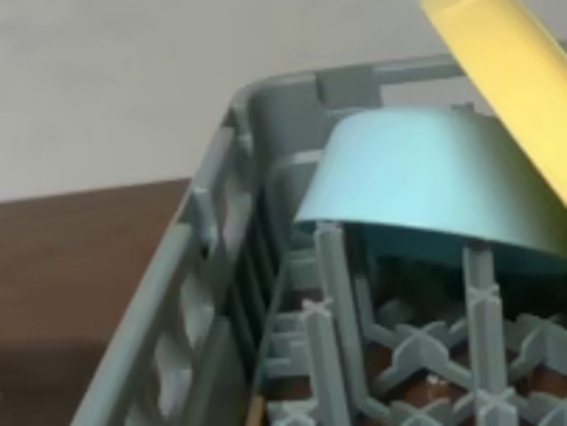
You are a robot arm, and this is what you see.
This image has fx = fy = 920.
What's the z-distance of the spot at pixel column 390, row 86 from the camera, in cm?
roughly 46.5 cm

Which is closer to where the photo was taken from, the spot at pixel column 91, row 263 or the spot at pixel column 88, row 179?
the spot at pixel column 91, row 263

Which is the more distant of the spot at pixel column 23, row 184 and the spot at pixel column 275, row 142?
the spot at pixel column 23, row 184

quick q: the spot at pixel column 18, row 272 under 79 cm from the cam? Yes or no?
yes

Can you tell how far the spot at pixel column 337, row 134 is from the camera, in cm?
roughly 37.1 cm

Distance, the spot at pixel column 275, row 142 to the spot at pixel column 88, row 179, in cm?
roughly 20.4 cm

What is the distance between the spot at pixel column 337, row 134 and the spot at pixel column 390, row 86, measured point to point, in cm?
roughly 10.5 cm

